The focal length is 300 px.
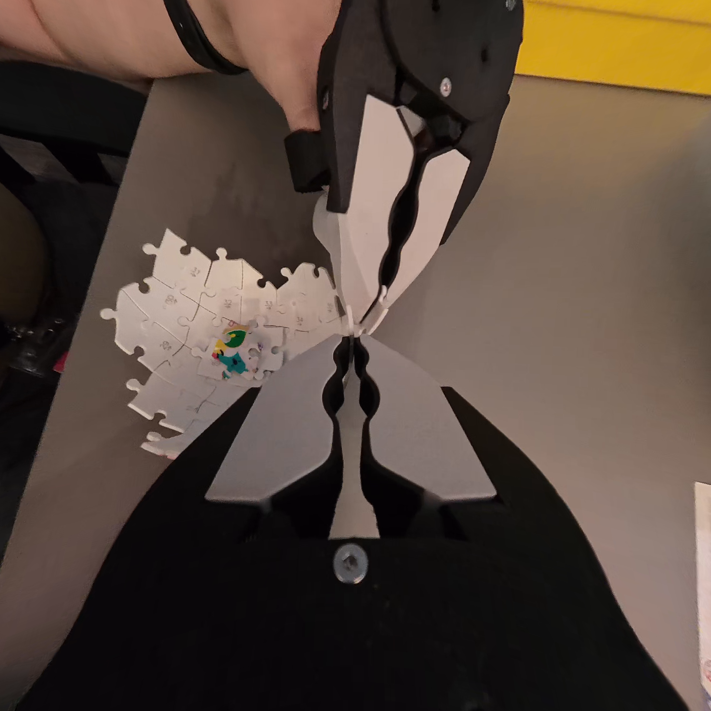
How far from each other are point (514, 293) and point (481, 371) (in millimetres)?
68

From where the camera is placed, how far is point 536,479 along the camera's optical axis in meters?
0.068

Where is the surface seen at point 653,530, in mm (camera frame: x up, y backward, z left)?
(-116, -199, -199)

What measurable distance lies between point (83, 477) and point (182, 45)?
27.6cm

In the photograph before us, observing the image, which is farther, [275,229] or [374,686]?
[275,229]

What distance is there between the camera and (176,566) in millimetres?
53

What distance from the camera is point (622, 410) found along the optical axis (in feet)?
0.704

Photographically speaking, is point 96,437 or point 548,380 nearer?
point 96,437

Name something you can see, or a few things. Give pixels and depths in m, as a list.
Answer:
- yellow box (616, 38): 0.242 m
- grey table (577, 307): 0.229 m

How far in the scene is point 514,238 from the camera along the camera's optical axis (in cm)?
23.6

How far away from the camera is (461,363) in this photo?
209 millimetres

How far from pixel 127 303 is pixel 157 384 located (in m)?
0.045

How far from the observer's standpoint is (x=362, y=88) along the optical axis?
106 mm

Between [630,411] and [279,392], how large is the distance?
255 mm

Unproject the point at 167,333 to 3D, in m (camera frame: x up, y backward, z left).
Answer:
(0.012, -0.165, 0.104)

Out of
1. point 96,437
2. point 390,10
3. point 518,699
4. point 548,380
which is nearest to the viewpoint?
point 518,699

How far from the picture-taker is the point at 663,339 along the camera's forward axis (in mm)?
231

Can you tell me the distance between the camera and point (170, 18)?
0.182 meters
